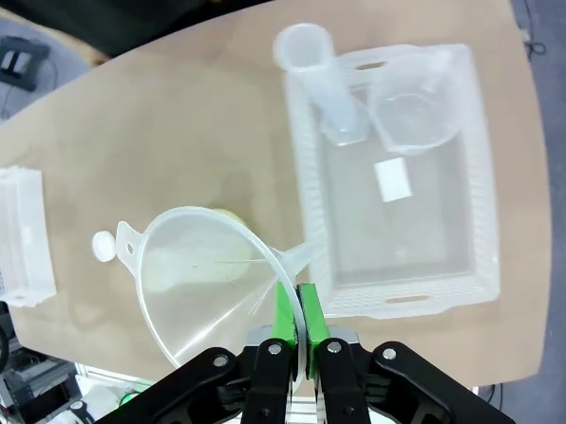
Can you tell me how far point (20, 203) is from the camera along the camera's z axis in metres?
0.551

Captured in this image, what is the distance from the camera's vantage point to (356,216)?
1.433 feet

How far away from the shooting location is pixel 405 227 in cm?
41.9

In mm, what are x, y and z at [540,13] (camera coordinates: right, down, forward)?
(1063, -830, 965)

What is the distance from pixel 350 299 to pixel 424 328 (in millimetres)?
119

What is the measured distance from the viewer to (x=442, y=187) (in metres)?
0.402

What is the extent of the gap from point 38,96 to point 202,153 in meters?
2.065

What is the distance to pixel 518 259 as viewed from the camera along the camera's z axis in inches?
14.87

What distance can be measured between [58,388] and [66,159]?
2209 mm

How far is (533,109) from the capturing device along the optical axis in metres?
0.357

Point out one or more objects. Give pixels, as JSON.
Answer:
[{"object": "funnel", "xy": [198, 274]}]

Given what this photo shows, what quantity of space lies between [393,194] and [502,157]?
15.6 cm

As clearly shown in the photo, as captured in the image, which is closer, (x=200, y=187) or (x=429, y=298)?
(x=429, y=298)

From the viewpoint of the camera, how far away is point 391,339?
0.435 m

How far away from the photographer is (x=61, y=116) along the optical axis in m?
0.577

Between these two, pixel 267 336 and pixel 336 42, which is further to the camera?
pixel 336 42

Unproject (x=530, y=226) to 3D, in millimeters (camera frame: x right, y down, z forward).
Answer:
(323, 18, 370)

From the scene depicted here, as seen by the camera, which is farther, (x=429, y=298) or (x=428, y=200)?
(x=428, y=200)
